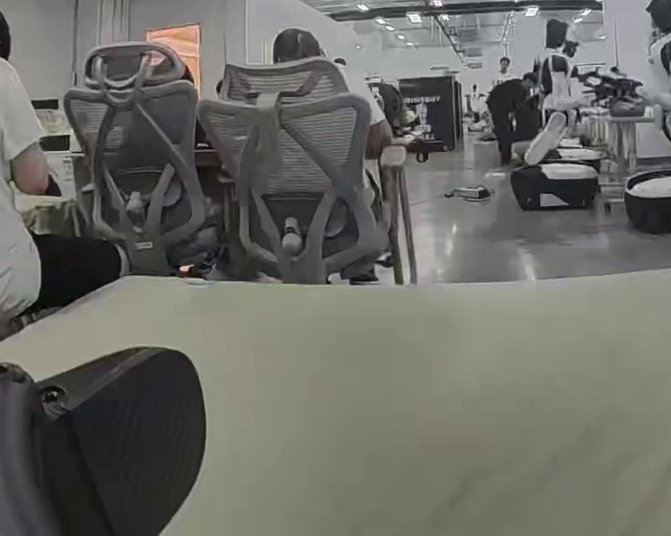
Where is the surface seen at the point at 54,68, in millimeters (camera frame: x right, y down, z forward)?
(-4454, -2582, 6413)

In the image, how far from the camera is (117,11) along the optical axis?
6598 millimetres

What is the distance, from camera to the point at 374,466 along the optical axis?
56.8cm

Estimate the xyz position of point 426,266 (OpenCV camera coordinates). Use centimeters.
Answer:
(50.8, -0.5, 276.9)

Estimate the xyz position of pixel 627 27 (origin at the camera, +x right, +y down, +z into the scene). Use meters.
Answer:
(3.401, -2.752, 4.501)

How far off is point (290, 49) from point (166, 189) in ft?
2.303

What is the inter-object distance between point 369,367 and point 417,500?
12.25 inches

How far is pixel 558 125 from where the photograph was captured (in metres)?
3.425

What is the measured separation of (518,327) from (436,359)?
0.179m

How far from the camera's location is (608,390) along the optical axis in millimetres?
611

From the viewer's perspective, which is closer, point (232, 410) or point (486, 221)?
point (232, 410)

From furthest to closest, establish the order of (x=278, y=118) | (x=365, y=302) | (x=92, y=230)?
(x=92, y=230) > (x=278, y=118) > (x=365, y=302)

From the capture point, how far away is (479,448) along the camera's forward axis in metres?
0.568

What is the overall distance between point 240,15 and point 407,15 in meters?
2.791

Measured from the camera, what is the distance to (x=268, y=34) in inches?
263.06

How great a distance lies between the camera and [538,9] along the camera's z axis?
629.4cm

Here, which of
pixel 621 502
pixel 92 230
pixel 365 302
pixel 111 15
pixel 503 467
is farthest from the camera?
pixel 111 15

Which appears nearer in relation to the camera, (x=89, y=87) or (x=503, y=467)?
(x=503, y=467)

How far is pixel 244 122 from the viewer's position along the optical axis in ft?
4.257

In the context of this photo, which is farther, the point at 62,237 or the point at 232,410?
the point at 62,237

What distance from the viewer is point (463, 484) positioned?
1.690ft

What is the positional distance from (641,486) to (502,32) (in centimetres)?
774.1

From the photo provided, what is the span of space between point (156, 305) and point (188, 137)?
0.776 m
